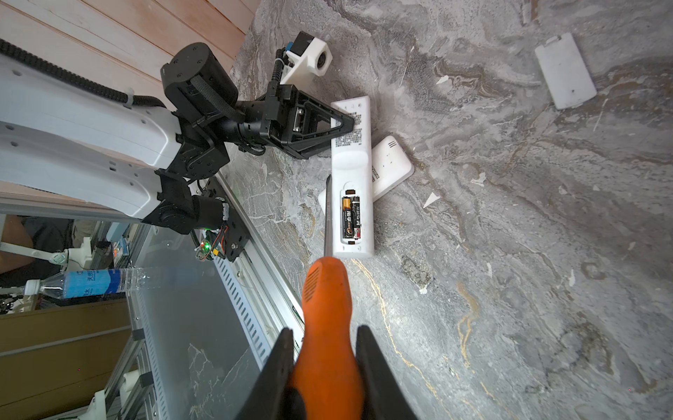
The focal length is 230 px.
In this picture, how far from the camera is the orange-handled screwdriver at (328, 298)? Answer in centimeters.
9.1 centimeters
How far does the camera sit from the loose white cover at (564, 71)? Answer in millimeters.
205 millimeters
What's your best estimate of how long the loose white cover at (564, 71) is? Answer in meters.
0.064 meters
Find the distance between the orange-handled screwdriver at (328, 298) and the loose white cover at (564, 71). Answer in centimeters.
27.9 centimeters
